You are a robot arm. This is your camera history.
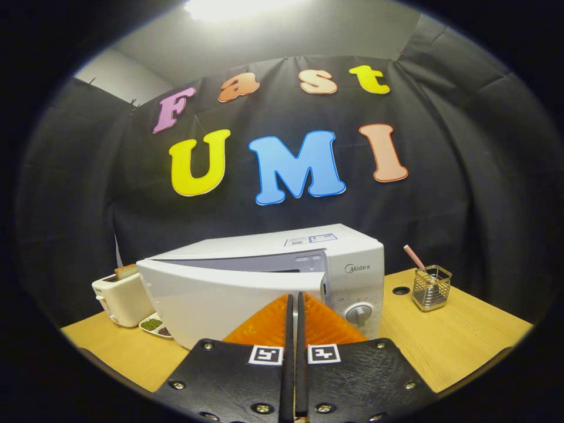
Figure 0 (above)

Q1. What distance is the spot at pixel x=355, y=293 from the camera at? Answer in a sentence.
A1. Its depth is about 22.1 centimetres.

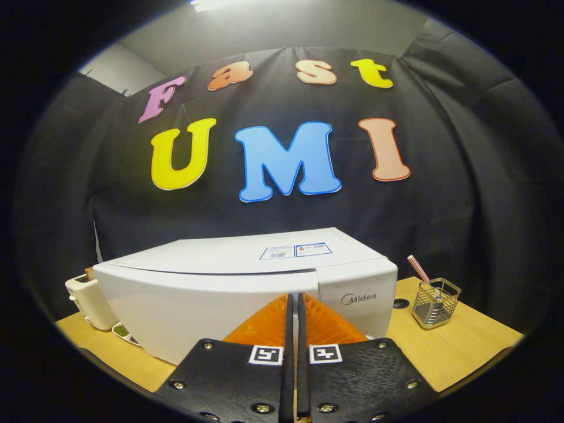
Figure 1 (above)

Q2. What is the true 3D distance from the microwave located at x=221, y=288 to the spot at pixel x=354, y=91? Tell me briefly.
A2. 85.3 centimetres

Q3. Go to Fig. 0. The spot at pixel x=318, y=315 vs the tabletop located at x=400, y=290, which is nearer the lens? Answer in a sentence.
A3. It looks like the spot at pixel x=318, y=315 is nearer.

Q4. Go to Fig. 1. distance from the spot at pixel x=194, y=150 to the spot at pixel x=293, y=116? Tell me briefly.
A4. About 39.6 centimetres.

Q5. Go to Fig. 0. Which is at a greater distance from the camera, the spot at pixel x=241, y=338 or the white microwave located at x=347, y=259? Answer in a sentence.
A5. The white microwave located at x=347, y=259 is the farther one.

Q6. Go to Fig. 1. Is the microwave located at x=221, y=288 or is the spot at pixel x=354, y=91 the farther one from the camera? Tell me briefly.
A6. Looks like the spot at pixel x=354, y=91.

